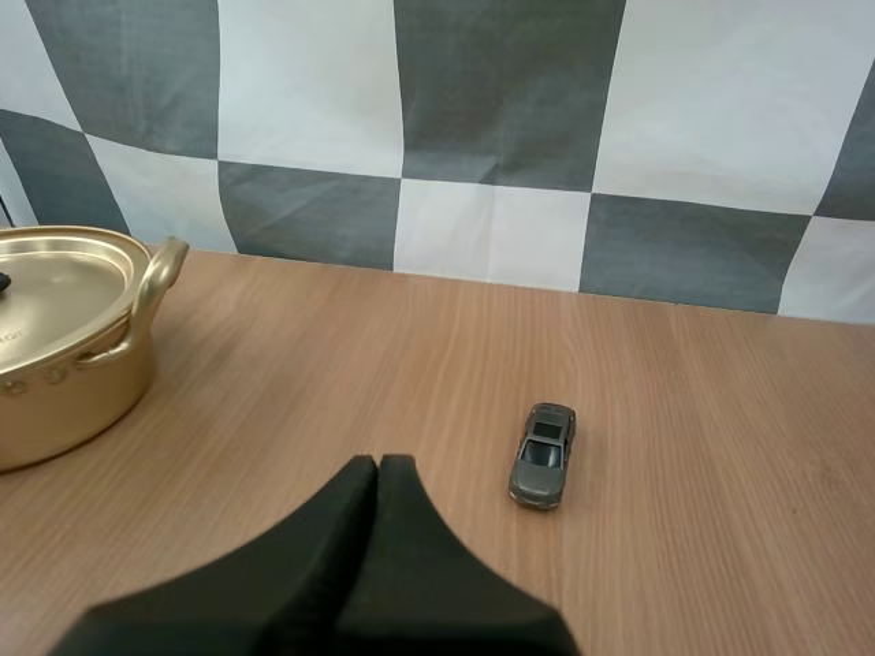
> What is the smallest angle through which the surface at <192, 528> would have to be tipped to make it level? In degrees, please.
0
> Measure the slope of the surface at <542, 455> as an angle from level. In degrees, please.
22
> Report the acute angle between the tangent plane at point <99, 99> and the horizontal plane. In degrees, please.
87
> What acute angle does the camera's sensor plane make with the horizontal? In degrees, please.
56
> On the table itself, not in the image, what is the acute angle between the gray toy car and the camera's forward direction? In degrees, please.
19
